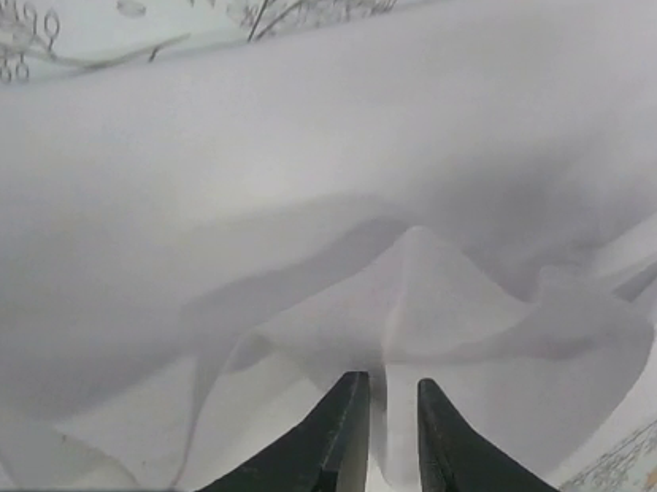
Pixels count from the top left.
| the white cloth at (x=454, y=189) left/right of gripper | right |
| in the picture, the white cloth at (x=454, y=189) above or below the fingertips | above |
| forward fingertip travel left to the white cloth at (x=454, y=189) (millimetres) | 87 |
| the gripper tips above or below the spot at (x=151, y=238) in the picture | below |
